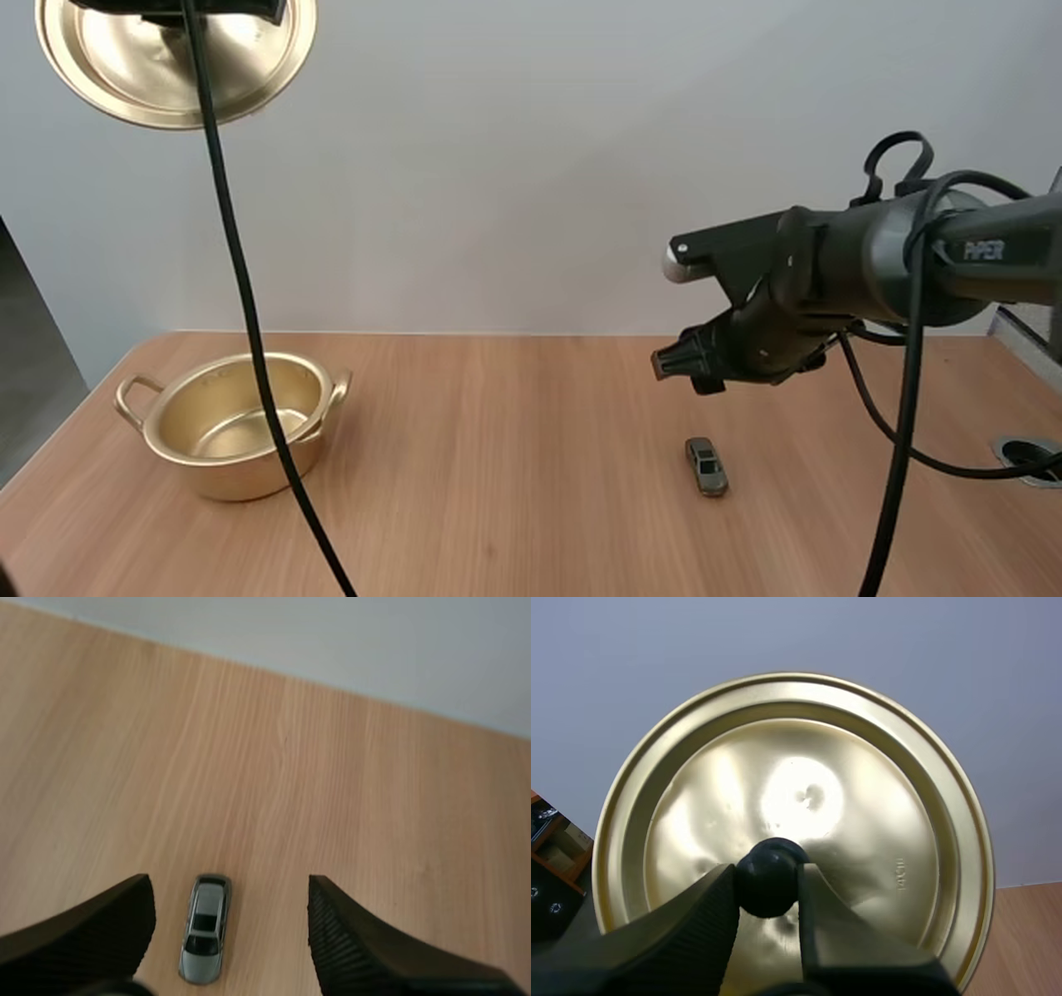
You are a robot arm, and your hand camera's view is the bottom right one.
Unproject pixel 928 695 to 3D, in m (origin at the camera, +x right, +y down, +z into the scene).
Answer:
(0.120, -0.095, 0.305)

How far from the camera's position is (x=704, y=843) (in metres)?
0.155

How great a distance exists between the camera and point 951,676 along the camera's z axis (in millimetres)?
292

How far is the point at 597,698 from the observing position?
1.055 feet

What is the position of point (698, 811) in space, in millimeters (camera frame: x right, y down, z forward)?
(-51, 7, 158)

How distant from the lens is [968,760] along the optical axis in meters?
0.349

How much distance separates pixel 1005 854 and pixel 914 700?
0.290 meters

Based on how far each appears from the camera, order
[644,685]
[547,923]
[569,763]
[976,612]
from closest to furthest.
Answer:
[976,612] → [644,685] → [569,763] → [547,923]

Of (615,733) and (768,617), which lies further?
(615,733)

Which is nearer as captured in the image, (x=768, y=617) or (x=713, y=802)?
(x=713, y=802)

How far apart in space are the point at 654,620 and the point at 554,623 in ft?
0.289

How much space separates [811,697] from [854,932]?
111mm

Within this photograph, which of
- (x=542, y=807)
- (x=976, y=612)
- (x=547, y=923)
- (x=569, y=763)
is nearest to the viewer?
(x=976, y=612)

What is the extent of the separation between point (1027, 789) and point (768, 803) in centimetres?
35.5

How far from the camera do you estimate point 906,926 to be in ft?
0.469

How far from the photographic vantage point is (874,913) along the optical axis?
0.474 ft

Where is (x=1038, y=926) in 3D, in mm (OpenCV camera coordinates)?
(330, 182, 445)

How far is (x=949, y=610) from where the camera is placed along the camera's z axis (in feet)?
0.846

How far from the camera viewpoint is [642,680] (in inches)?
12.10

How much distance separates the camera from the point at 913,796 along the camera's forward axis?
0.150 metres

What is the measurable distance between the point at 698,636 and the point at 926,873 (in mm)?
264

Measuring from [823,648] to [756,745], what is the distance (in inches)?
6.58

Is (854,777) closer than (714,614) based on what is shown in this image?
Yes
